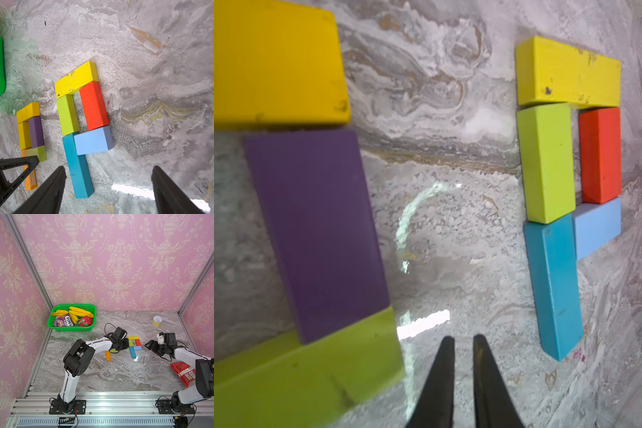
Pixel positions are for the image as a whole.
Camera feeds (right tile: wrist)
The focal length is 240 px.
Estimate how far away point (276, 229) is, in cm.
6.8
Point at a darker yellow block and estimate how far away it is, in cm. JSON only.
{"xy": [228, 63], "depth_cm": 5.9}
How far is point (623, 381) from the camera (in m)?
0.26
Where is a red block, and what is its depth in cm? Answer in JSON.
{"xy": [600, 154], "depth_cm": 16.2}
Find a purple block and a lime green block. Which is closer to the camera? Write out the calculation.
Purple block: pixel (318, 234), depth ~ 7.4 cm
Lime green block: pixel (547, 163), depth ~ 13.1 cm
Compare the depths: 7.4 < 13.1
Closer to the camera: purple block
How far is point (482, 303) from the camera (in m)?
0.14
